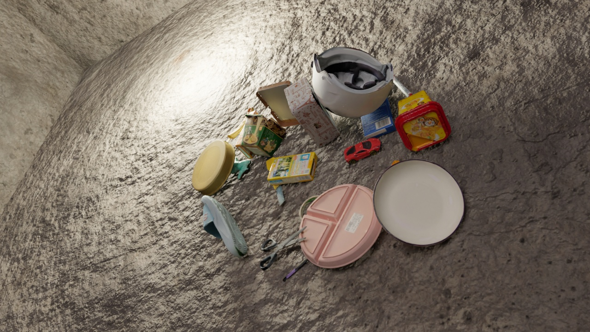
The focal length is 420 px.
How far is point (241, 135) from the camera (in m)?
1.425
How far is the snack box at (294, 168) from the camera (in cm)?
124.1
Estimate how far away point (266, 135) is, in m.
1.327
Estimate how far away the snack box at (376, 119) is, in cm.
120.5
